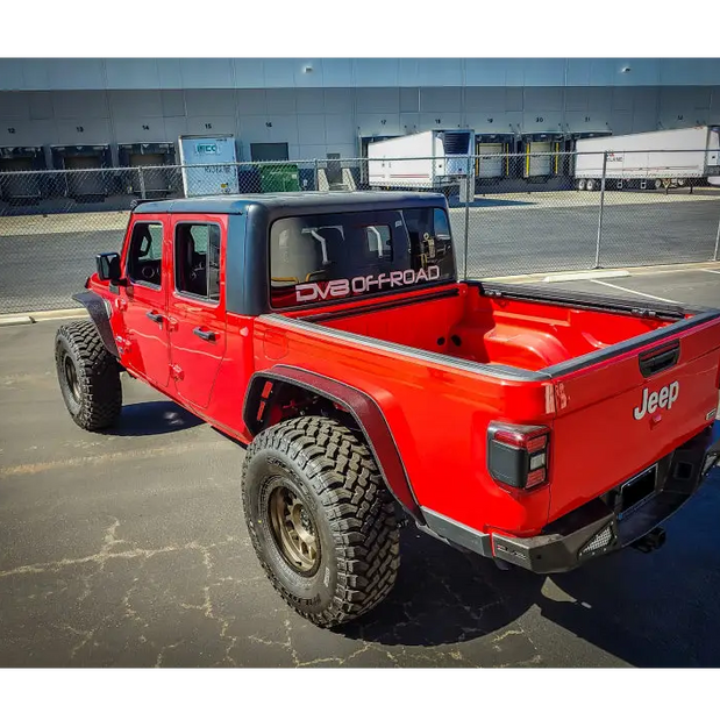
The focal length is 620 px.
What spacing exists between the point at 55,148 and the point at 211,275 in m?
35.4

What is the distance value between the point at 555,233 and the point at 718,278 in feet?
26.5

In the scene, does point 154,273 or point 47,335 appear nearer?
point 154,273

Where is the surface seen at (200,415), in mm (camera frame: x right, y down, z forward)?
(-1086, 381, 4262)

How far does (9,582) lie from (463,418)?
110 inches

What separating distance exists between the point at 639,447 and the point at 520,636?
3.52 ft

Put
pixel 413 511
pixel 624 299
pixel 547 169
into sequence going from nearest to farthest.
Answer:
pixel 413 511
pixel 624 299
pixel 547 169

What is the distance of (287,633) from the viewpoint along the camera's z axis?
3058mm

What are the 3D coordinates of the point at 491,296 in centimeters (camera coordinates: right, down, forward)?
(94, -46, 446)

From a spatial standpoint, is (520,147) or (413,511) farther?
(520,147)

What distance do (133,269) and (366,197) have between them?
79.6 inches

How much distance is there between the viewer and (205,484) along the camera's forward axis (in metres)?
4.61

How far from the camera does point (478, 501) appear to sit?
2.50 m

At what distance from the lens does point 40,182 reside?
34.0 metres

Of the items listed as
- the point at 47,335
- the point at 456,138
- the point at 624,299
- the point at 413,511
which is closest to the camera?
the point at 413,511

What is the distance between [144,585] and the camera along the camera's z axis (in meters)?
3.46

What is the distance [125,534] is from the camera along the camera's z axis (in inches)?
157

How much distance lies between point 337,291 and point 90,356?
2601 millimetres

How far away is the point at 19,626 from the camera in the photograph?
10.4 ft

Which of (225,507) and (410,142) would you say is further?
(410,142)

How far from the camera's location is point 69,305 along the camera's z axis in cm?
1110

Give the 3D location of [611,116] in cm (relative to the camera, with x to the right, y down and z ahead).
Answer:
(1735, -1679, 4281)

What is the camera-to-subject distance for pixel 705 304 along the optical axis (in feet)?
31.0
